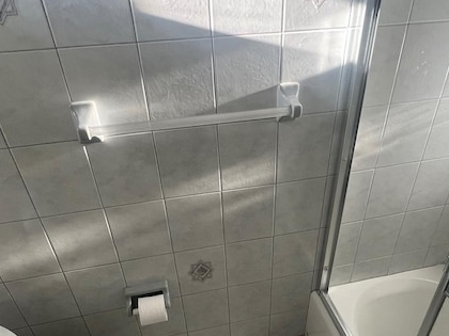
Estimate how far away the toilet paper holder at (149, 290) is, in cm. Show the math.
Edge pixels: (124, 296), (170, 296)
True size ≈ 17.3 cm
Size in pixels = 170 - 124 = 46 px
Focal length ≈ 380 px
Depth = focal length · true size / size in pixels = 380 · 17.3 / 46 = 142.9 cm
